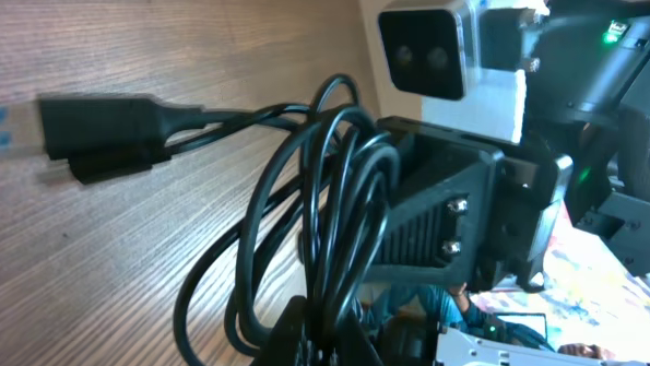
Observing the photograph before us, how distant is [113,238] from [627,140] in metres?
0.318

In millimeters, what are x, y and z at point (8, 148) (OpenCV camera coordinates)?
(-171, -19, 188)

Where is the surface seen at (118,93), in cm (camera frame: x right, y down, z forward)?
(-14.6, -6.3, 24.8)

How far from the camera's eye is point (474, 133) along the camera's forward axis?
0.167m

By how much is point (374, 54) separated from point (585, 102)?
65.6 cm

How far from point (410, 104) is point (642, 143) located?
0.646 metres

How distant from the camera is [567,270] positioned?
2.201 meters

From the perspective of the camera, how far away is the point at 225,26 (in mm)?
357

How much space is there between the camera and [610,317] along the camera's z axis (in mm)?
2177

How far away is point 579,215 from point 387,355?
259mm

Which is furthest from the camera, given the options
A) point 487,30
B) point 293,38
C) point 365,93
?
point 365,93

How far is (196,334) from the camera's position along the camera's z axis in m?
0.296

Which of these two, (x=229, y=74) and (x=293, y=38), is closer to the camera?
(x=229, y=74)

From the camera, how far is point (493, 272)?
0.161 m

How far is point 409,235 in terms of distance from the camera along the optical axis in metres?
0.152

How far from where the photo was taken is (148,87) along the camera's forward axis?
0.270 m

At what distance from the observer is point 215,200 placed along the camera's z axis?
0.328 metres

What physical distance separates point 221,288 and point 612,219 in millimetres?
300

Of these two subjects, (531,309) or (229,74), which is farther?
(531,309)

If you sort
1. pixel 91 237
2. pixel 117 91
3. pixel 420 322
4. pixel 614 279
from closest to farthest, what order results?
pixel 91 237
pixel 117 91
pixel 420 322
pixel 614 279

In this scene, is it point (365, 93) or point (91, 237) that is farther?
point (365, 93)

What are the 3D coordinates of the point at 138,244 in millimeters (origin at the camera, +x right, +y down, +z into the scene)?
(-136, 44, 254)

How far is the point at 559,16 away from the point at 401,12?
0.097 meters
